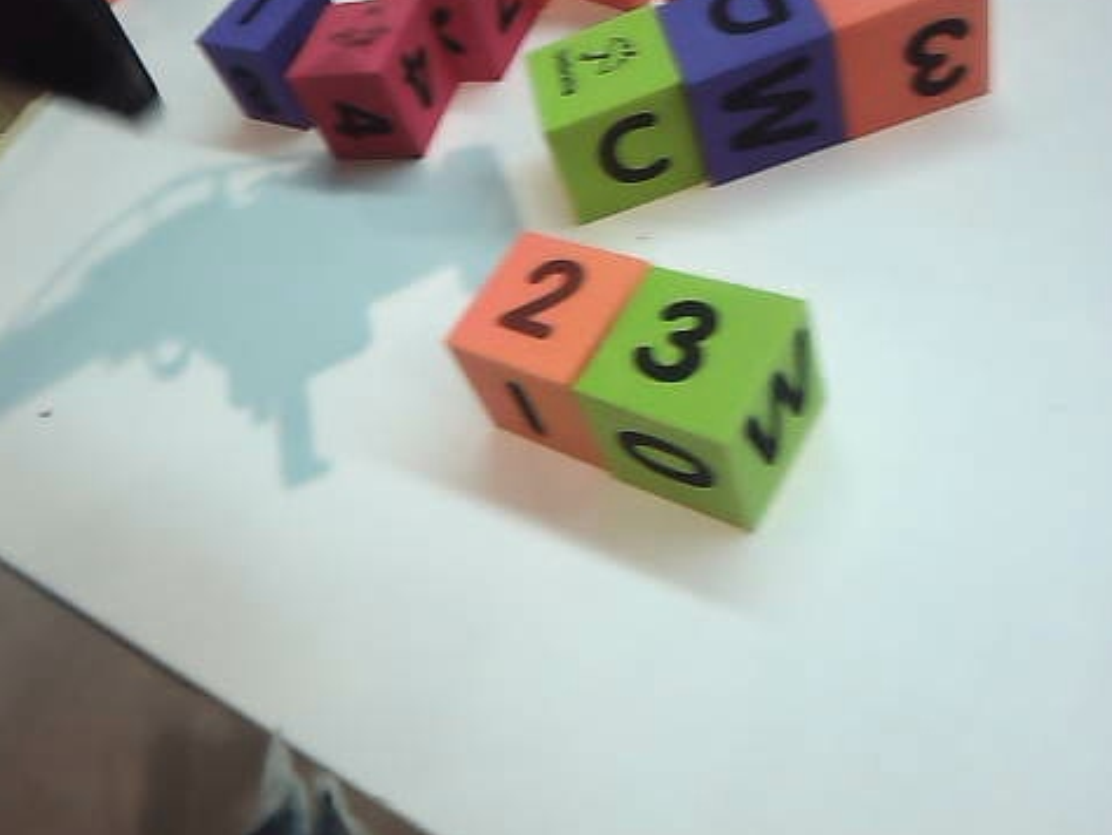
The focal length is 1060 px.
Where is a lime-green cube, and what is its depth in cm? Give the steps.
Location: (608, 85)
Opposite edges: (587, 28), (644, 199)
Size in the image = sqrt((644 - 587)^2 + (199 - 28)^2) = 180 px
True size ≈ 6.8 cm
Depth = focal length * true size / size in the image = 1060 * 6.8 / 180 = 40.0 cm
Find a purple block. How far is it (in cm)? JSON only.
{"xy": [754, 43], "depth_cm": 36.6}
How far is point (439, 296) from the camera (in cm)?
42.8
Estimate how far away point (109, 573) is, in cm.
41.3
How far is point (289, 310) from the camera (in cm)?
46.0
